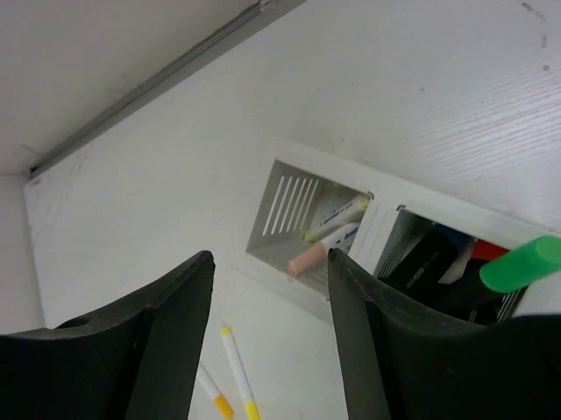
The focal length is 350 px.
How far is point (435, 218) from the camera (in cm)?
19.5
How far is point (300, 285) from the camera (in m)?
0.238
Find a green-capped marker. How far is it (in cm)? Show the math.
Pixel: (532, 262)
Opposite edges: (516, 249), (532, 282)
Size in pixels = √((532 − 516)² + (282 − 249)²) = 37 px
Actual size ≈ 1.6 cm
Depth = focal length × actual size / size in pixels = 350 × 1.6 / 37 = 15.1 cm
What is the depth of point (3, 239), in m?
0.651
